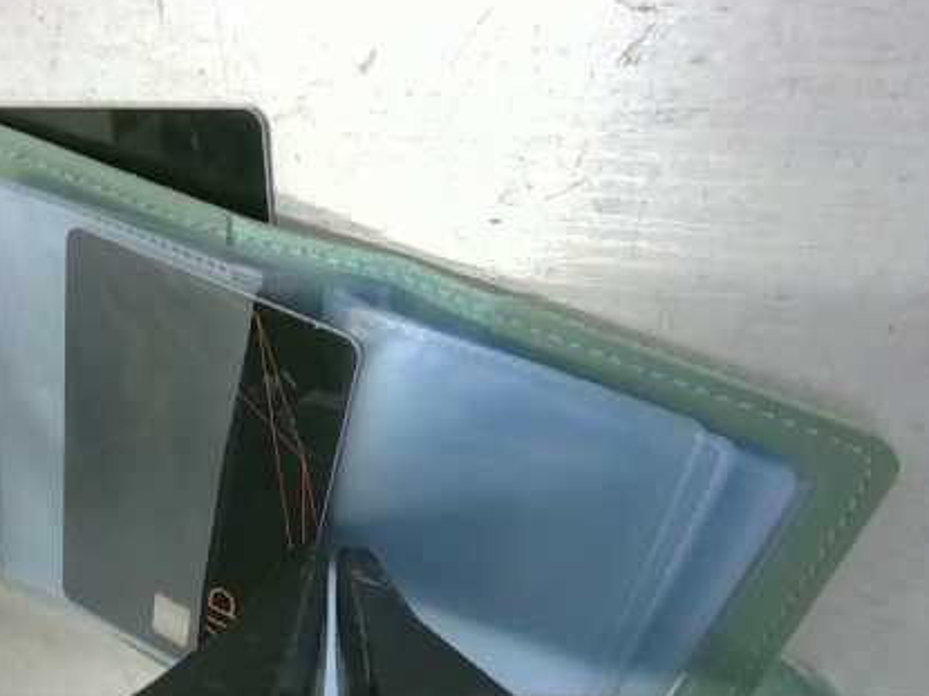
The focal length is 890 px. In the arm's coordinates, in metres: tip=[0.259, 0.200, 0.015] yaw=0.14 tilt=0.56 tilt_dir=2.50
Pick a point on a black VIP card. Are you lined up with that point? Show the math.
Black VIP card: pixel (204, 419)
Going straight down, the gripper lands at: (363, 518)
Error right in the picture ≈ -0.025 m
Error up in the picture ≈ 0.021 m
Picture right, in the arm's axes = (cos(yaw), sin(yaw)) = (cos(0.14), sin(0.14)) = (0.990, 0.140)
Picture up, in the arm's axes = (-sin(yaw), cos(yaw)) = (-0.140, 0.990)
Move = error right * picture right + error up * picture up = -0.025 * (0.990, 0.140) + 0.021 * (-0.140, 0.990) = (-0.028, 0.017) m
New position = tip + move = (0.259, 0.200) + (-0.028, 0.017) = (0.231, 0.217) m
Distance to move = sqrt((-0.028)^2 + 0.017^2) = 0.033 m
Lined up (within 0.02 m)? 0.033 >= 0.02, so no
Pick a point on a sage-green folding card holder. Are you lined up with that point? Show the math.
Sage-green folding card holder: pixel (847, 466)
Going straight down, the gripper lands at: (363, 518)
Error right in the picture ≈ 0.072 m
Error up in the picture ≈ 0.030 m
Picture right, in the arm's axes = (cos(yaw), sin(yaw)) = (cos(0.14), sin(0.14)) = (0.990, 0.140)
Picture up, in the arm's axes = (-sin(yaw), cos(yaw)) = (-0.140, 0.990)
Move = error right * picture right + error up * picture up = 0.072 * (0.990, 0.140) + 0.030 * (-0.140, 0.990) = (0.067, 0.040) m
New position = tip + move = (0.259, 0.200) + (0.067, 0.040) = (0.326, 0.240) m
Distance to move = sqrt(0.067^2 + 0.040^2) = 0.078 m
Lined up (within 0.02 m)? 0.078 >= 0.02, so no
